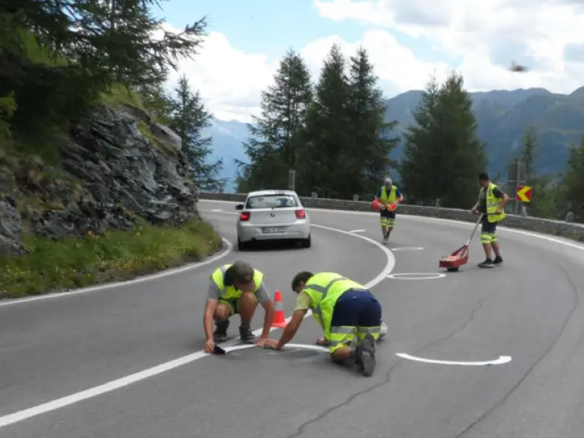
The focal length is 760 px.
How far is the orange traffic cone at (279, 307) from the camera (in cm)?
798.0
